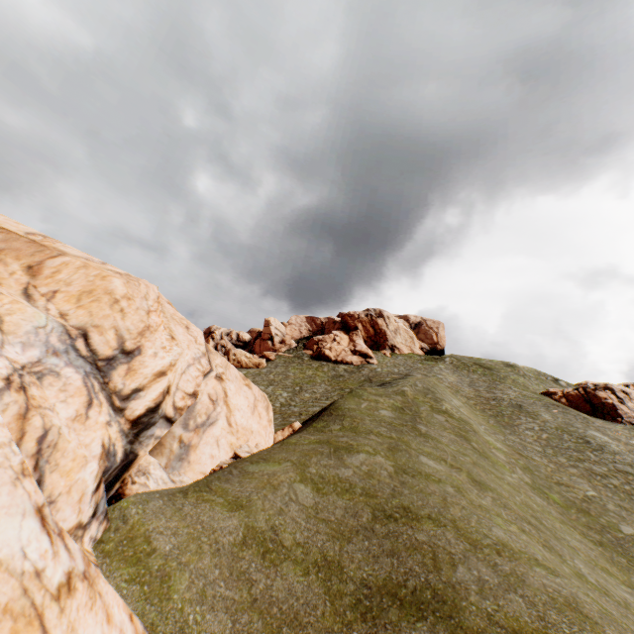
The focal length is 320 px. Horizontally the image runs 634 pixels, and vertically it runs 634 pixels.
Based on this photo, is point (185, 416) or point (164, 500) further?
point (185, 416)

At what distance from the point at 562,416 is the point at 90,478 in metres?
46.1

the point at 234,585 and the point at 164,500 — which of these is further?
the point at 164,500

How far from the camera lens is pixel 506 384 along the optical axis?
54594 millimetres

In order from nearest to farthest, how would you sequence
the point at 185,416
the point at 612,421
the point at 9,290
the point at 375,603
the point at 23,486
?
the point at 23,486 < the point at 375,603 < the point at 9,290 < the point at 185,416 < the point at 612,421

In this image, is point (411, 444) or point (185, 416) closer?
point (185, 416)

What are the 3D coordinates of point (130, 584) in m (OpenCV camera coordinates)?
(-4.28, 6.15, 7.27)

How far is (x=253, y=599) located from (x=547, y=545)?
1092 cm

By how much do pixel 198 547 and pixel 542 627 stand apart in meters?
8.37

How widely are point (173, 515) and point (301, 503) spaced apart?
4182 mm

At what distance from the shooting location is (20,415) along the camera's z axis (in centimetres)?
615

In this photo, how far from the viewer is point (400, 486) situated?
1282cm

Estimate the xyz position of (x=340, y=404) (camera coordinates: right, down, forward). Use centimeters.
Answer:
(175, 659, 2383)

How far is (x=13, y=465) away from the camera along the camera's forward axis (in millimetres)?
5176

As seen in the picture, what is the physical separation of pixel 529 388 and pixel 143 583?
62.9 m

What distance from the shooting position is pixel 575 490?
20.5 metres

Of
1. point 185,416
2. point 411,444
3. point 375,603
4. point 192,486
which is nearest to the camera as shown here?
point 375,603

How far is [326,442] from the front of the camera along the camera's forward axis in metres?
16.5

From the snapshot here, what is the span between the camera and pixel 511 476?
62.8 ft

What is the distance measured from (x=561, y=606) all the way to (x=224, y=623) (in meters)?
7.88

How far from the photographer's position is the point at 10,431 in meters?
5.94

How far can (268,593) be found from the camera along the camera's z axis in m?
8.02

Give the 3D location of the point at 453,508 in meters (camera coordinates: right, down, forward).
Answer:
(4.93, 6.94, 11.48)
